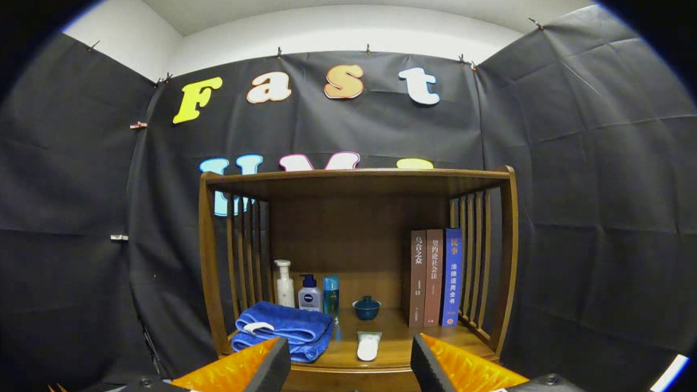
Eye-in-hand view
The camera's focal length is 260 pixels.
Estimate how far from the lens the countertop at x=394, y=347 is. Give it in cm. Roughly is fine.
About 44 cm
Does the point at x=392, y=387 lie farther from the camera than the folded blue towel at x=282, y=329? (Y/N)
N
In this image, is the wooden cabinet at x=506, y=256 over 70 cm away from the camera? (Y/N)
N
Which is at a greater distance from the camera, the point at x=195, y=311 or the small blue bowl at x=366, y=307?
The point at x=195, y=311
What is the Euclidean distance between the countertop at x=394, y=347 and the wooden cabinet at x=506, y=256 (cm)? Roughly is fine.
About 31 cm
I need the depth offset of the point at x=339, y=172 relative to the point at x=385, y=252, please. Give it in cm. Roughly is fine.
About -31 cm
